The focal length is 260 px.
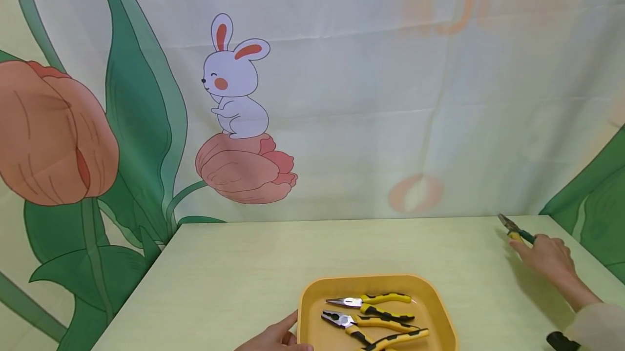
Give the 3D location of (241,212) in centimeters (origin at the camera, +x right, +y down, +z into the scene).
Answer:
(-21.2, 11.5, 71.3)

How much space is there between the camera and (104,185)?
524mm

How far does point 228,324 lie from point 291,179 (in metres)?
0.347

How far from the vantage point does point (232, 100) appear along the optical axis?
507 millimetres

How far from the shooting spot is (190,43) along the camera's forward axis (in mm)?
442

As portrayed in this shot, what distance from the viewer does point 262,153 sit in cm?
58.4

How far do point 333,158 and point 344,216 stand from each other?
0.213 metres

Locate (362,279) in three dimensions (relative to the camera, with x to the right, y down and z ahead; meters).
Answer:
(0.083, 0.227, 0.504)

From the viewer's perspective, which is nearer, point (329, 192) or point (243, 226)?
point (329, 192)

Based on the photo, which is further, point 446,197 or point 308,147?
point 446,197

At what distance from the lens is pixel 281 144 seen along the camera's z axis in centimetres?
56.9

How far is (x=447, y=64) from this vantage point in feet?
1.570

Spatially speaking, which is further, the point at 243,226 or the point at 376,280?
the point at 243,226

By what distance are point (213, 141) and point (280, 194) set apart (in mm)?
212

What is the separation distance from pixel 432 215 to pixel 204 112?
626 mm

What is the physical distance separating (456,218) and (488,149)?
0.234m

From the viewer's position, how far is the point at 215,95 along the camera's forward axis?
500 millimetres

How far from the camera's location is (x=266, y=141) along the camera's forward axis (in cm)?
56.5

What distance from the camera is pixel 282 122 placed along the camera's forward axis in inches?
21.17

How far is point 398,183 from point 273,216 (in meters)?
0.347

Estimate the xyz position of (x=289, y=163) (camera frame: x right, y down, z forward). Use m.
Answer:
(-0.068, -0.029, 0.601)
